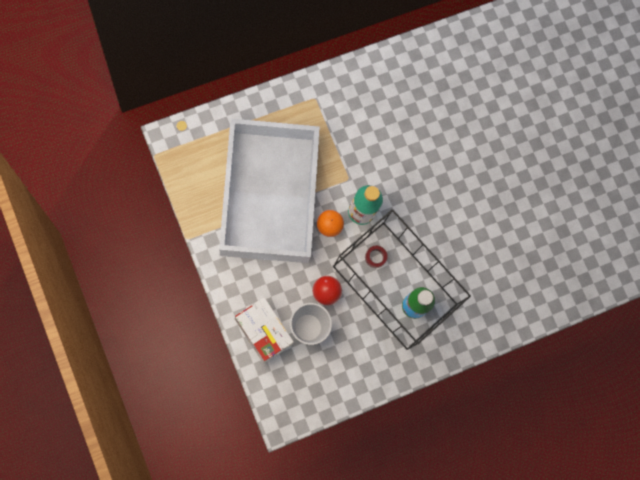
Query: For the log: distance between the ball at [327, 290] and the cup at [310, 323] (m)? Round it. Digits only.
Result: 0.1
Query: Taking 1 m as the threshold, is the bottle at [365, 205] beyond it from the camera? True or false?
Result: true
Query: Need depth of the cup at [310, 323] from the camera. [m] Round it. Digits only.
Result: 2.2
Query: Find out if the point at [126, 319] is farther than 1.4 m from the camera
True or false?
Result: true
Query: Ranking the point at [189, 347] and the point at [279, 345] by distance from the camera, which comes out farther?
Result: point at [189, 347]
